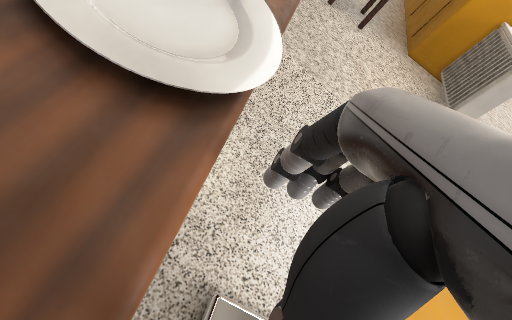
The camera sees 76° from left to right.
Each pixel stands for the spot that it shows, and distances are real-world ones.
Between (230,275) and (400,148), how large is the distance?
107.3 centimetres

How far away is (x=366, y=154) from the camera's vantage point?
0.132m

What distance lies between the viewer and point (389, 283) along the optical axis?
0.312ft

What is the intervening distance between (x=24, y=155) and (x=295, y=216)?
1238mm

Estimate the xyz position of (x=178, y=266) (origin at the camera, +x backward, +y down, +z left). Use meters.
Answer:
(-1.027, 0.334, 0.243)

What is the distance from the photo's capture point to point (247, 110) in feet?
5.144

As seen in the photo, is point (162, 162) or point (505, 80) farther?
point (505, 80)

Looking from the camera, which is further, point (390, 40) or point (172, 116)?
point (390, 40)

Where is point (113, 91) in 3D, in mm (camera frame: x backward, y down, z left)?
(-265, -55, 115)

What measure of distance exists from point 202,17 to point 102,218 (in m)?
0.257

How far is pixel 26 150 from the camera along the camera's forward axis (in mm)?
209

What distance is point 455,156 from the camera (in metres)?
0.090

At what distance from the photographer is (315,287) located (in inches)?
4.24

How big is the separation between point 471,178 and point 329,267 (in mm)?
48

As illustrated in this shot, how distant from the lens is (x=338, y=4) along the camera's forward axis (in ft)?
9.538

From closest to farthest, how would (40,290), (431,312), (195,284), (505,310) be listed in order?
(505,310) < (40,290) < (431,312) < (195,284)

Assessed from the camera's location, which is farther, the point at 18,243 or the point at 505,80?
the point at 505,80

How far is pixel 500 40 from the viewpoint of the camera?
2642 mm

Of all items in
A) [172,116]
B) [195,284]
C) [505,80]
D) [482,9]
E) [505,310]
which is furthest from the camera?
[482,9]

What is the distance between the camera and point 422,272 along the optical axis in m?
0.094

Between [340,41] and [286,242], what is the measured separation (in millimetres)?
1828

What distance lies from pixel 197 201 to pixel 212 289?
1.000 ft

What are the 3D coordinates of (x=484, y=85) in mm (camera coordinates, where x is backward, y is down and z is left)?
(-2499, -569, -1744)
